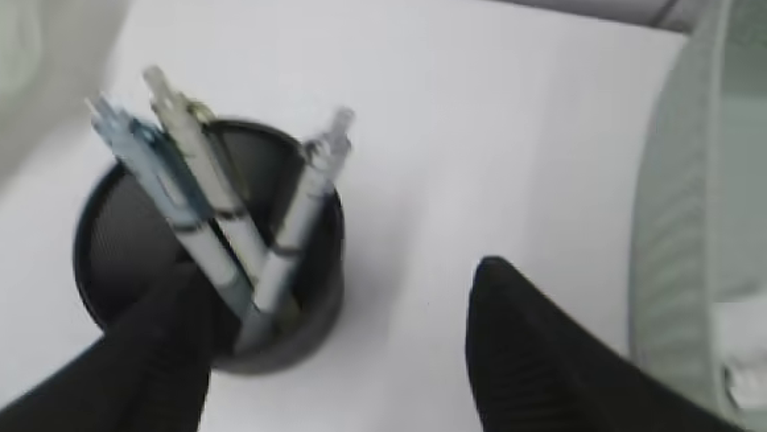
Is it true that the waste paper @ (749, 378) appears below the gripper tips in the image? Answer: Yes.
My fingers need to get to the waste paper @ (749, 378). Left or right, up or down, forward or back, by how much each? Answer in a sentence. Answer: Relative to the jaws and in their own frame, the waste paper is 6.7 inches right, 4.5 inches down and 4.1 inches forward.
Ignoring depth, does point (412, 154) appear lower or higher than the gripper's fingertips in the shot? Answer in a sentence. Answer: In the shot, point (412, 154) appears higher than the gripper's fingertips.
